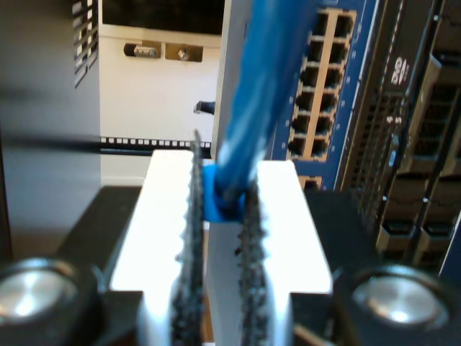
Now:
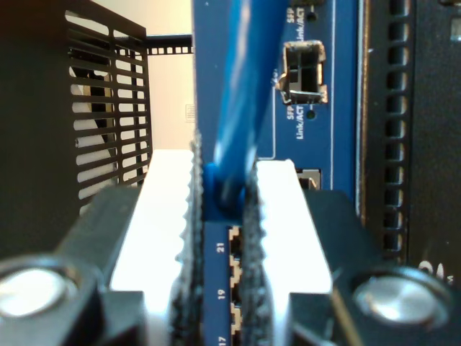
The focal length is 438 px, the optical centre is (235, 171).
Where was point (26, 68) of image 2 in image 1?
out of view
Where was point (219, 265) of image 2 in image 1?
[291, 95]
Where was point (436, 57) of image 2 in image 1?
out of view
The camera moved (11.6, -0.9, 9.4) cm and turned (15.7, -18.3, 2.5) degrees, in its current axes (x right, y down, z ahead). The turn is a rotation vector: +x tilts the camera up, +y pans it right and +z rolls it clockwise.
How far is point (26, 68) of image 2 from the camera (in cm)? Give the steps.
In image 1: out of view, so can't triangulate
Estimated depth ≈ 30.5 cm
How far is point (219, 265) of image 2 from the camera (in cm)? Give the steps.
In image 1: (291, 95)
Lens distortion: small
Corrected for the turn = (291, 95) rotated by (-15.7, 18.3, -2.5) degrees = (443, 210)
Shift in x = 443 - 219 = 224 px
Pixels from centre = 443 - 235 = 208 px
Depth = (focal length · move right - pixels from centre · move ahead) / shift = (438 · 11.6 - 208 · 9.4) / 224 = (5080.8 - 1955.2) / 224 = 3125.6 / 224 = 14.0 cm
